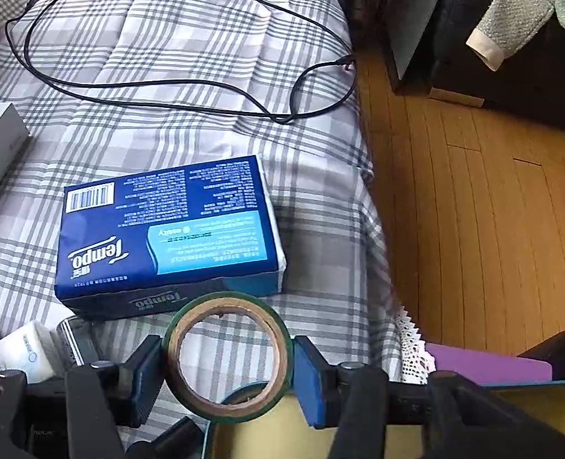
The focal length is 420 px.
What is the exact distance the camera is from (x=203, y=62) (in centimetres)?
45.8

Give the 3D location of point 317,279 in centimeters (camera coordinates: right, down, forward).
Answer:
(2.8, 3.9, 33.0)

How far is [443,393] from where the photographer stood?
8.3 centimetres

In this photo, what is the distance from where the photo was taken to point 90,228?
0.278 metres

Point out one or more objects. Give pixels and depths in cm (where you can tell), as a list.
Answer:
- black cable (180, 42)
- green tape roll (228, 357): 29.2 cm
- teal tin (403, 450)

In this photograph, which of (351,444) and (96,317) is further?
(96,317)

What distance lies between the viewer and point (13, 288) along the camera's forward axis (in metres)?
0.312

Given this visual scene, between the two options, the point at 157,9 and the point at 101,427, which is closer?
the point at 101,427

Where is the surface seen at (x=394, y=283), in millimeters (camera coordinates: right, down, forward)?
(205, 96, 750)

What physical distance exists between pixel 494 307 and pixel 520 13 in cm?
61.2

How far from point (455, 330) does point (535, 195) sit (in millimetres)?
423

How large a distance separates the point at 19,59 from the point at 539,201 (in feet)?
3.459

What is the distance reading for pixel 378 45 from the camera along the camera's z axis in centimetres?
113.5

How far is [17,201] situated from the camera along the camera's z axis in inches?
14.10

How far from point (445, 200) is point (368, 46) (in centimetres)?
55.0

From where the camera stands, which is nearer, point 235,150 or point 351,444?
point 351,444

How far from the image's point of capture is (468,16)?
2.498 ft

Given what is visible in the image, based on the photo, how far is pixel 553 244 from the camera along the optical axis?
0.813 metres
